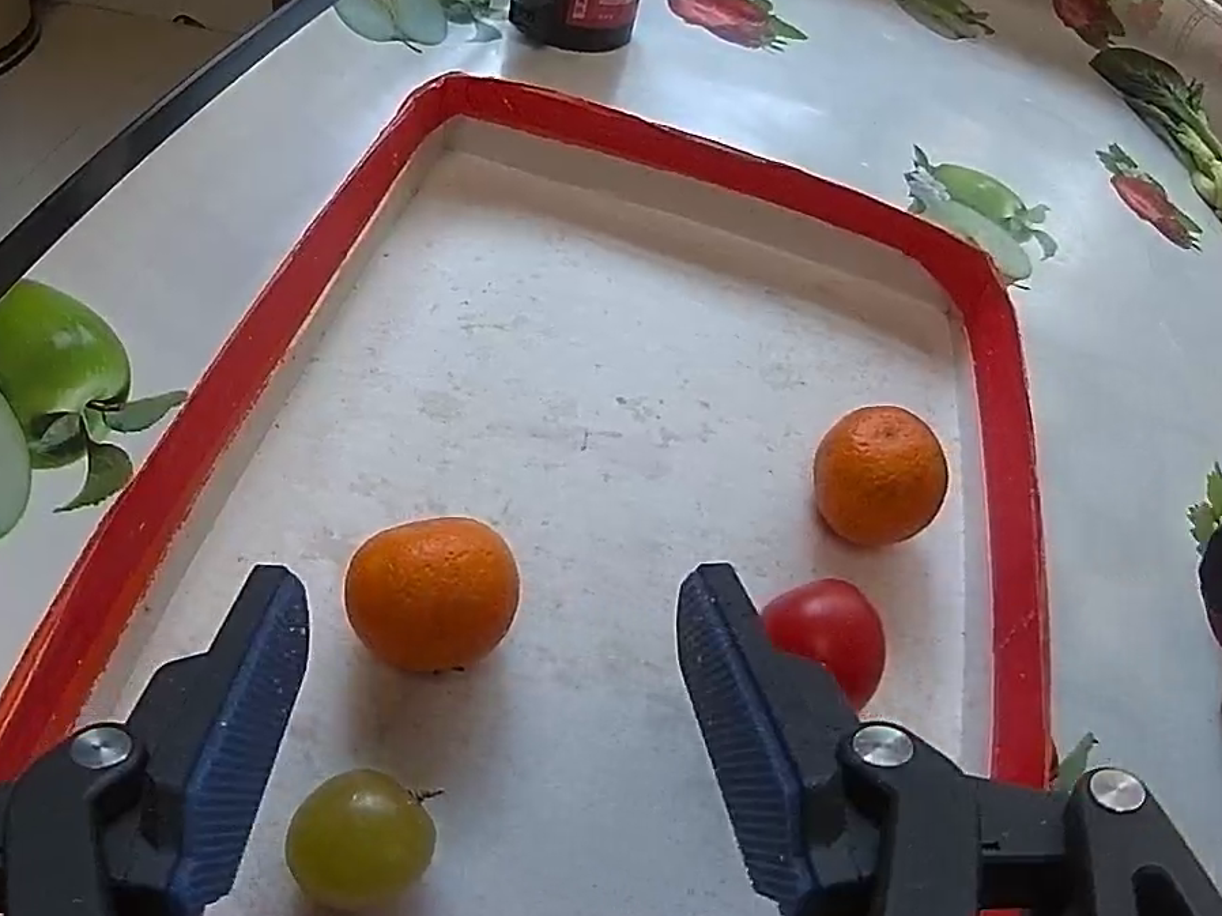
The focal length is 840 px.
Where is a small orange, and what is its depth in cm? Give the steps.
Position in the image: (430, 594)
Endpoints: (346, 609), (518, 581)
Apparent span = √((518 − 346)² + (609 − 581)²) = 174 px
Actual span ≈ 3.5 cm
Distance from the camera = focal length × actual span ÷ apparent span = 840 × 3.5 ÷ 174 = 16.9 cm
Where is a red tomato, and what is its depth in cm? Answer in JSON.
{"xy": [830, 625], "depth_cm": 16.1}
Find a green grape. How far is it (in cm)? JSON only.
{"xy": [362, 833], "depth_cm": 13.0}
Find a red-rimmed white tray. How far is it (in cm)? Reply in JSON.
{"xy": [573, 324], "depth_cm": 24.4}
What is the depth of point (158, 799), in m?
0.07
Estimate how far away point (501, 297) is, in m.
0.25
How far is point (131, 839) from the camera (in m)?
0.07
